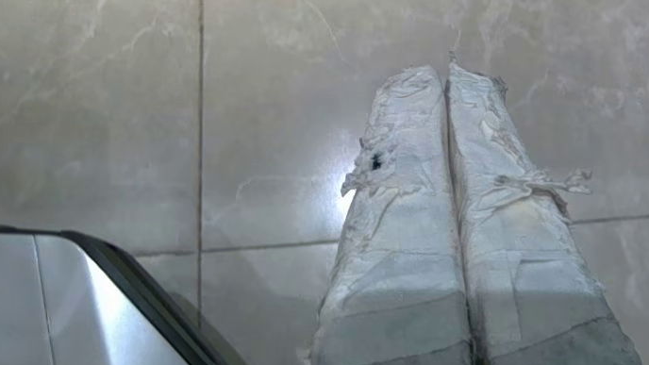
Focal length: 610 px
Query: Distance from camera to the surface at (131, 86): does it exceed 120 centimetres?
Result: no
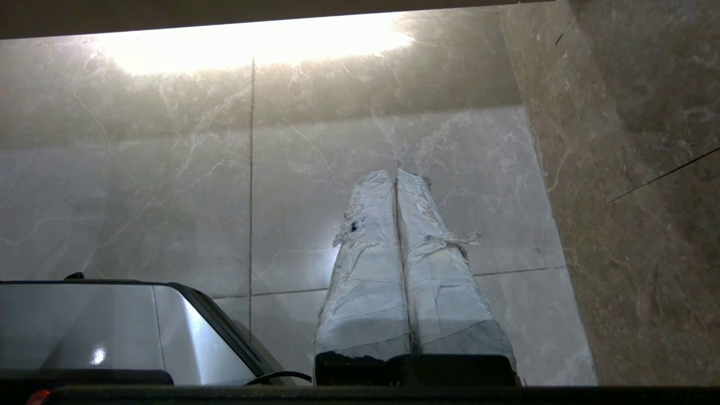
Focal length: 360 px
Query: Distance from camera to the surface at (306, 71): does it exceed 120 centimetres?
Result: no
